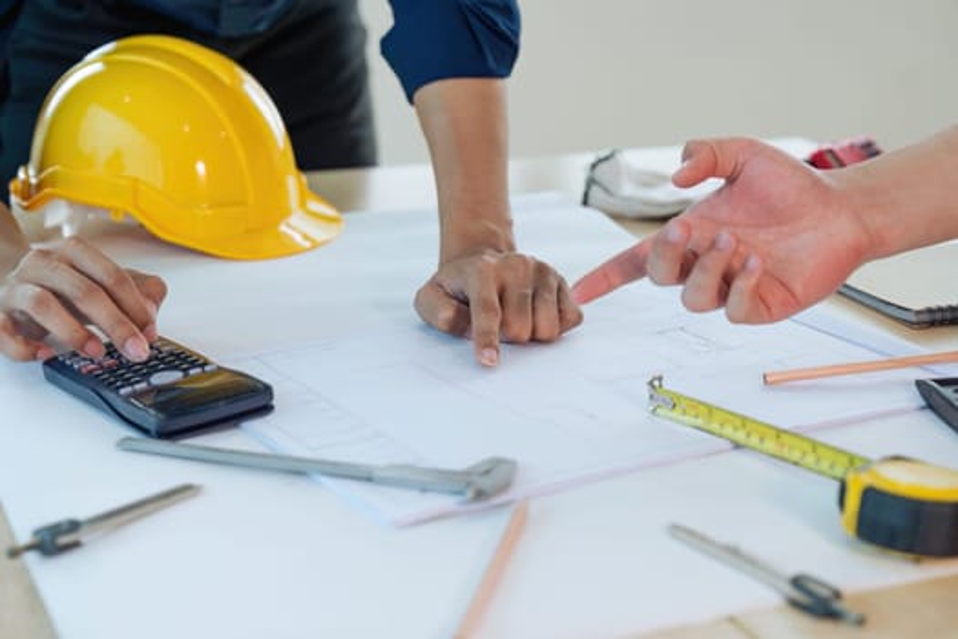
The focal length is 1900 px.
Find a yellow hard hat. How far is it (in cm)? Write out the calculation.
Location: (174, 152)
Edge pixels: (46, 101), (342, 221)
Size in pixels = sqrt((342 - 46)**2 + (221 - 101)**2) = 319 px
Actual size ~ 26.4 cm
Depth = focal length * actual size / size in pixels = 1900 * 26.4 / 319 = 157.2 cm
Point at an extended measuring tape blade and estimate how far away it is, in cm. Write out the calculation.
Location: (752, 433)
Edge pixels: (648, 395), (864, 464)
Size in pixels = sqrt((864 - 648)**2 + (464 - 395)**2) = 227 px
Actual size ~ 13.1 cm
Depth = focal length * actual size / size in pixels = 1900 * 13.1 / 227 = 109.6 cm
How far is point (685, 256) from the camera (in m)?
1.213
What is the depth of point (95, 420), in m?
1.164
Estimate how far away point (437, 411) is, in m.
1.160
